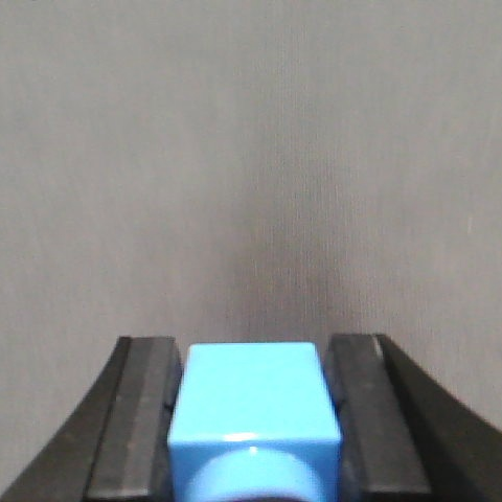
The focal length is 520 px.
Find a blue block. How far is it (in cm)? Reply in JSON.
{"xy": [250, 397], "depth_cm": 9.1}
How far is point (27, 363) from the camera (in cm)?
30.3
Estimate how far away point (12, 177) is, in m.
0.378
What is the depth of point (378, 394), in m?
0.090
